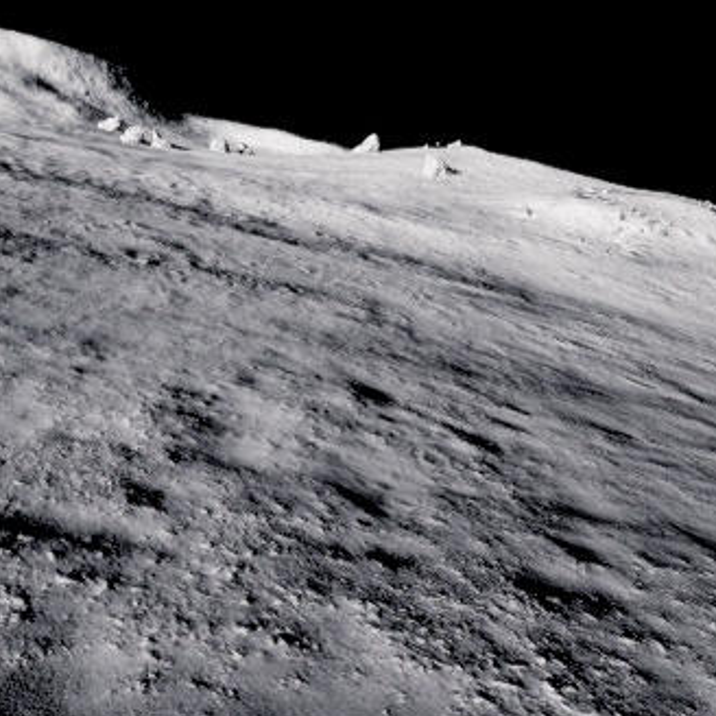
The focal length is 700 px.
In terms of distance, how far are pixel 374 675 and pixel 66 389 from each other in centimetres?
625

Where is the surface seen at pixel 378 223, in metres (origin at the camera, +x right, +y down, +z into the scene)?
(1.68, -8.52, 45.16)

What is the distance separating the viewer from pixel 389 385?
11870 millimetres

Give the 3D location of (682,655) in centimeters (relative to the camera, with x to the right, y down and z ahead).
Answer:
(251, 231, 497)

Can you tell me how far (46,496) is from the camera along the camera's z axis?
21.3ft

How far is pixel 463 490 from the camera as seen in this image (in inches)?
313

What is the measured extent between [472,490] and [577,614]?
2.64 metres

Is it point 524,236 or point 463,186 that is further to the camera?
point 463,186

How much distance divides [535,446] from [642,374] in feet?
27.2

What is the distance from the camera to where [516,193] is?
6419 centimetres

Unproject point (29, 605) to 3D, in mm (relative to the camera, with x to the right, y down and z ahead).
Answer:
(-2026, 1587, 4886)

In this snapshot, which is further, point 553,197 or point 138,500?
point 553,197

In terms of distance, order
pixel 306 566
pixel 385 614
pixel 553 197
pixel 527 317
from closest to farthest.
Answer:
pixel 385 614, pixel 306 566, pixel 527 317, pixel 553 197

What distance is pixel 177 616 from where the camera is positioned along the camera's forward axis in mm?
4915

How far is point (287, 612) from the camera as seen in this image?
5.08 meters

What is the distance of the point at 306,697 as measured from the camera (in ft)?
13.8

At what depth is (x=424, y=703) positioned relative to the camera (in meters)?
4.22

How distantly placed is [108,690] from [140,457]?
3.68 m

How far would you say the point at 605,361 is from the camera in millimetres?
17530

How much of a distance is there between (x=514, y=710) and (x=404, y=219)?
151 ft

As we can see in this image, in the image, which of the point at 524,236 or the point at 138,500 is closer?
the point at 138,500

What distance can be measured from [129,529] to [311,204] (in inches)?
1762

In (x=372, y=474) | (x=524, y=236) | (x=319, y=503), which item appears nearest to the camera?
(x=319, y=503)
